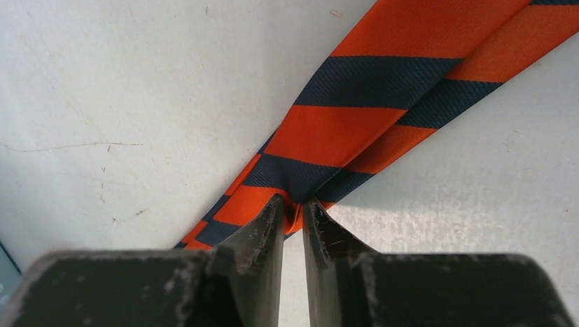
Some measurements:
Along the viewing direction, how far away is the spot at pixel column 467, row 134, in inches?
~4.6 inches
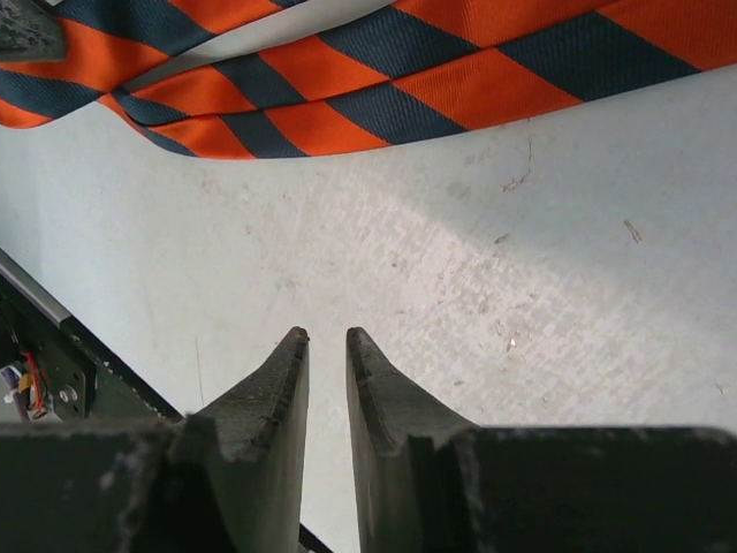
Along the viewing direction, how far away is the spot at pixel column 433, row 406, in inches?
~3.5 inches
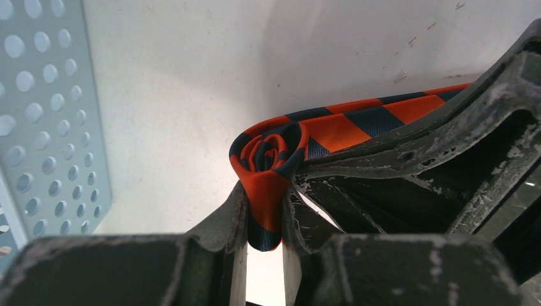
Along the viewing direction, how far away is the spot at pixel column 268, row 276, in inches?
~10.1 inches
